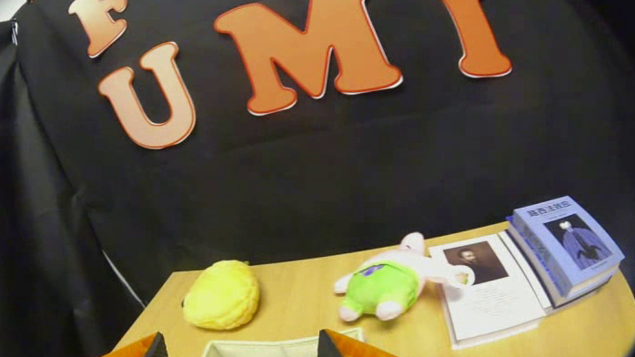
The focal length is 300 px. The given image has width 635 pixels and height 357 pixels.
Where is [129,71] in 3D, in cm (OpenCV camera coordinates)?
(-48.4, -36.1, 65.5)

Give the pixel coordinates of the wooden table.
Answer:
(569, 338)

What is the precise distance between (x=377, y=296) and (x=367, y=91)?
1.595 feet

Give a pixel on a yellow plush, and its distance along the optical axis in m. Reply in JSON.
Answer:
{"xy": [221, 293], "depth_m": 0.496}

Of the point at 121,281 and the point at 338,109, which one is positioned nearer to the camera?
the point at 338,109

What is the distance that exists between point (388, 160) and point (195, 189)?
0.523m

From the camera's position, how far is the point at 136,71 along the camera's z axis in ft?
2.151

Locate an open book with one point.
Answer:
(492, 288)

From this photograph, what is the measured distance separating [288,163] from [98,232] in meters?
0.757

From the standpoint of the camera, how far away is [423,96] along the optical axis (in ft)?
2.115

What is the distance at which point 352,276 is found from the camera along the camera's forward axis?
482mm

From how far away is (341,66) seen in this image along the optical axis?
2.084 feet

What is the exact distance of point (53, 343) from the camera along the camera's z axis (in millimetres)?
520

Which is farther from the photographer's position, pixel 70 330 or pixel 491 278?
pixel 70 330

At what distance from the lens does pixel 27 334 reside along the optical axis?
44.6 cm

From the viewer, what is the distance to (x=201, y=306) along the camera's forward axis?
1.559 feet

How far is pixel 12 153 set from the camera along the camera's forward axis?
578 millimetres

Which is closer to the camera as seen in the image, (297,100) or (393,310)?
(393,310)

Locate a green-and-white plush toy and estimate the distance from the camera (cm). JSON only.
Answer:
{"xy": [392, 283], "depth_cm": 41.3}

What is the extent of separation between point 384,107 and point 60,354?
4.214 feet

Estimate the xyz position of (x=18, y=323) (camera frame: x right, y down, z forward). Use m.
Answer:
(-0.853, 0.478, 0.432)
